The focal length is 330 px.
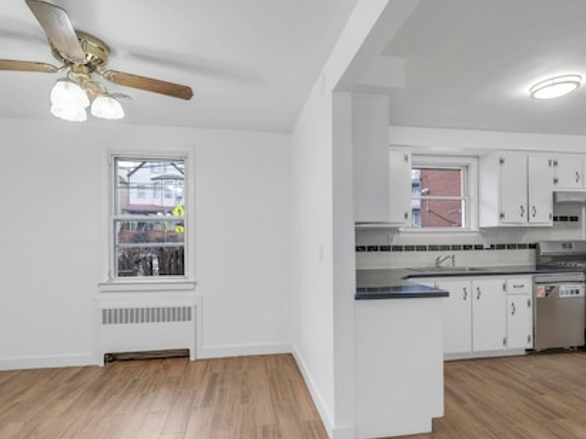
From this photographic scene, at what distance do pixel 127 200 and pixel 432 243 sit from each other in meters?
3.61

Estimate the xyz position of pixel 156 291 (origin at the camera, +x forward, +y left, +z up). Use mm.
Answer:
(3531, 1458, -782)

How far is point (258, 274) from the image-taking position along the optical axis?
146 inches

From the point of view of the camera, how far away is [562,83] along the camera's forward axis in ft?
8.46

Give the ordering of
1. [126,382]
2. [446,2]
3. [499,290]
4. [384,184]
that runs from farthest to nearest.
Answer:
[499,290]
[126,382]
[384,184]
[446,2]

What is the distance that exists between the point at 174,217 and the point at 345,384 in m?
2.56

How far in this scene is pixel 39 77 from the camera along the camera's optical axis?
2566mm

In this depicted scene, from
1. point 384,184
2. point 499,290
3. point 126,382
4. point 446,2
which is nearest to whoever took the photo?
point 446,2

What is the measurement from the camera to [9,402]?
101 inches

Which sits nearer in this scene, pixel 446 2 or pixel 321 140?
pixel 446 2

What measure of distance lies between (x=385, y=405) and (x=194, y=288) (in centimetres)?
229

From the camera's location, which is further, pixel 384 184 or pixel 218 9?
pixel 384 184

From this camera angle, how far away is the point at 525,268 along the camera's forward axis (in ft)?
12.9

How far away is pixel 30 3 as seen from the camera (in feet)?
4.41

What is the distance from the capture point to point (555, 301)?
3.61 metres

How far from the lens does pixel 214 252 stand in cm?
364

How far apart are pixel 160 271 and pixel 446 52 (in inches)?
132

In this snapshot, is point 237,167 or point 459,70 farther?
point 237,167

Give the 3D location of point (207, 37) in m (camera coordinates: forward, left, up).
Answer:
(2.05, 0.50, 1.06)

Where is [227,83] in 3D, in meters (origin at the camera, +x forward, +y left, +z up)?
(2.63, 0.50, 1.03)

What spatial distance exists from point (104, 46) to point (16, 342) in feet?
9.93

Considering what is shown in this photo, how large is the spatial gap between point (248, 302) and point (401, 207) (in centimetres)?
195

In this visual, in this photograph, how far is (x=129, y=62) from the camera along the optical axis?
90.8 inches
